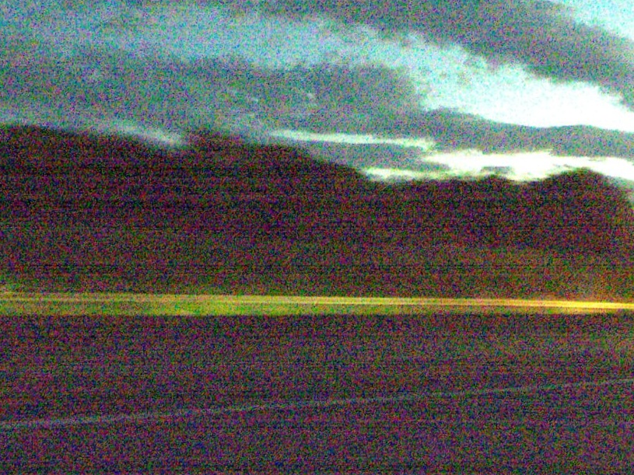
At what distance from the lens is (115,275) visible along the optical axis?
111 ft

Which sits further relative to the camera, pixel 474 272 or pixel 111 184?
pixel 474 272

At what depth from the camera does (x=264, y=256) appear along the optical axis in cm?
3960

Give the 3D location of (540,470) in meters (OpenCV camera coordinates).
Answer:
(1.84, 1.86, 6.29)

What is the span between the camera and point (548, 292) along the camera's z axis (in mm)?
46822

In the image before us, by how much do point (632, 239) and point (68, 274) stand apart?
42.6m

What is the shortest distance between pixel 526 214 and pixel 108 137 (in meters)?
30.0

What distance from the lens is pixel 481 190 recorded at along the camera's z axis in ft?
186

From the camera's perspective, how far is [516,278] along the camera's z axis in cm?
4676

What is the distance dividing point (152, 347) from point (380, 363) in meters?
3.72

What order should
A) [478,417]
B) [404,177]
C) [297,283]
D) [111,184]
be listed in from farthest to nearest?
[404,177]
[111,184]
[297,283]
[478,417]

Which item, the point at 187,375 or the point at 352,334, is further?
the point at 352,334

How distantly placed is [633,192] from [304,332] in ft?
172

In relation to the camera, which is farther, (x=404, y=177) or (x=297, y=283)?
(x=404, y=177)

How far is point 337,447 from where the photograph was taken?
6.87m

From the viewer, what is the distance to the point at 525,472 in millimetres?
6250

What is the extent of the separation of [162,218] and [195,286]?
34.1 ft

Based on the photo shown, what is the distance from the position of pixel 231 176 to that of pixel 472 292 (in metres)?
15.2

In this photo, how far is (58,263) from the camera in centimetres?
3362

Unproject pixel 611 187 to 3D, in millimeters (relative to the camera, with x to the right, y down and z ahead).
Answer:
(21953, -3500, 58488)

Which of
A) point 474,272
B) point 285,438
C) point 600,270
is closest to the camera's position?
point 285,438

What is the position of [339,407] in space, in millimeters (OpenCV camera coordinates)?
(267, 1972, 9133)

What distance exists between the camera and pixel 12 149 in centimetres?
4023
